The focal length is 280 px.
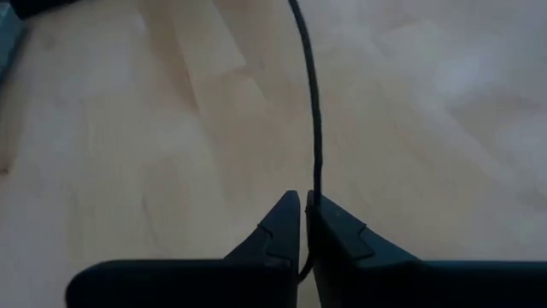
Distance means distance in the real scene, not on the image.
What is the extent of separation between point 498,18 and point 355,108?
12.7 centimetres

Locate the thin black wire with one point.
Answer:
(315, 112)

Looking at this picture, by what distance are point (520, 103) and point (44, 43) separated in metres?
0.394

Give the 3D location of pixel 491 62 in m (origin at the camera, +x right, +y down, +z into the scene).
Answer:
(0.132, -0.057, 0.168)

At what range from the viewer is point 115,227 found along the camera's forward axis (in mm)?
146

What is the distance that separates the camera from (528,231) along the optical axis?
0.373 ft

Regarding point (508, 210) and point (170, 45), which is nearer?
point (508, 210)

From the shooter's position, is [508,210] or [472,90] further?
[472,90]

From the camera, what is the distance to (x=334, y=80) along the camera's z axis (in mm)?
180

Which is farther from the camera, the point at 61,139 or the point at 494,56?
the point at 61,139

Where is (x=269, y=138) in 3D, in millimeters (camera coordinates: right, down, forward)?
(-4, -10, 162)

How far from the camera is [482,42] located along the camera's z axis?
0.179 m

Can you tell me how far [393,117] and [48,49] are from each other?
1.047 feet

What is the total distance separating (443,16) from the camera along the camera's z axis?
7.84 inches

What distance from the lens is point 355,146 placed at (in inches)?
5.91

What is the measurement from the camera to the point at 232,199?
0.472 ft

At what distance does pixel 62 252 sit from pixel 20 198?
56mm

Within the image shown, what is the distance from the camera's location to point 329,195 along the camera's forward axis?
0.448ft
